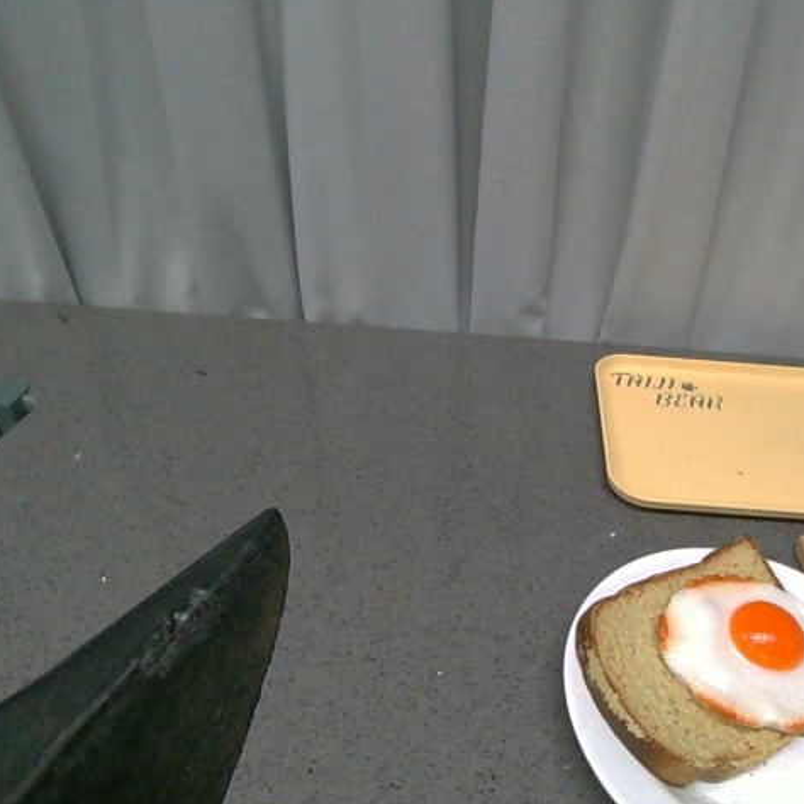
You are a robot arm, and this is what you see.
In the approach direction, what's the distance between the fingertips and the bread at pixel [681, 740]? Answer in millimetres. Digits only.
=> 114
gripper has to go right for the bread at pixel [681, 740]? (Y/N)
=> Y
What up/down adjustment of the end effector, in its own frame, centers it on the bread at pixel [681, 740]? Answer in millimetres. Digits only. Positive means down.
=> 221
